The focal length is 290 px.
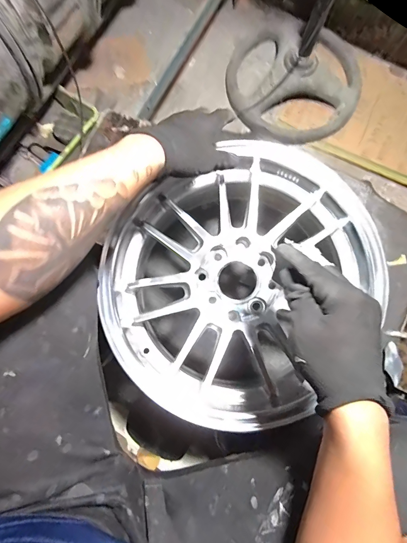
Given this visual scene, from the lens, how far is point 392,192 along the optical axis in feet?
2.845

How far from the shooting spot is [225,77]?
925 millimetres

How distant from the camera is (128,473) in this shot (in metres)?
0.398

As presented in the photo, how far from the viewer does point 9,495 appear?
31.4cm

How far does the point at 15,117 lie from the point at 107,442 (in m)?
0.686

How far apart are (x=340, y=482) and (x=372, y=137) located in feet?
3.205

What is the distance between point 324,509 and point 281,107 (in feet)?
3.225

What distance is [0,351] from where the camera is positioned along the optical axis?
11.12 inches

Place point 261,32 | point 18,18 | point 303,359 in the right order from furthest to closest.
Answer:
1. point 261,32
2. point 18,18
3. point 303,359

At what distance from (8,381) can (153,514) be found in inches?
9.65

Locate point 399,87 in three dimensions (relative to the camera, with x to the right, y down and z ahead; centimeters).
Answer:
(61.5, -57.8, 91.1)

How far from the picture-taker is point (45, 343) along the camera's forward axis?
0.994ft

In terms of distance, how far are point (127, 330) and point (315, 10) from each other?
86.0 centimetres

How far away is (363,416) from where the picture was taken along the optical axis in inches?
8.69

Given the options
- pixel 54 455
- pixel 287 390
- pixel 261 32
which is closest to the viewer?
pixel 54 455

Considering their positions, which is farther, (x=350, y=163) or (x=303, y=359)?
(x=350, y=163)

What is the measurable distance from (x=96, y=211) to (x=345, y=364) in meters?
0.246

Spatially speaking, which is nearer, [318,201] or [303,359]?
[303,359]

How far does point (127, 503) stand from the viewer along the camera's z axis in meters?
0.352

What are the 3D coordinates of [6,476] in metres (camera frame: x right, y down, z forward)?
(-0.209, 0.218, 0.309)

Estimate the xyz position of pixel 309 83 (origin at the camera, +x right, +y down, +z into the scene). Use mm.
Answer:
(317, -561, 866)

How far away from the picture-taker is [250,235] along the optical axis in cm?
44.7

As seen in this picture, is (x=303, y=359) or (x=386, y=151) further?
(x=386, y=151)
